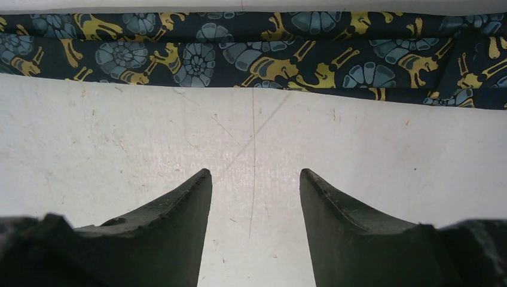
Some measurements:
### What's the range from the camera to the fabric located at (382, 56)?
177 millimetres

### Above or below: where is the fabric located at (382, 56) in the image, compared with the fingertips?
above

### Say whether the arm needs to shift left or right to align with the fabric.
right

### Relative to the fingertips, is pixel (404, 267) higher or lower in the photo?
lower

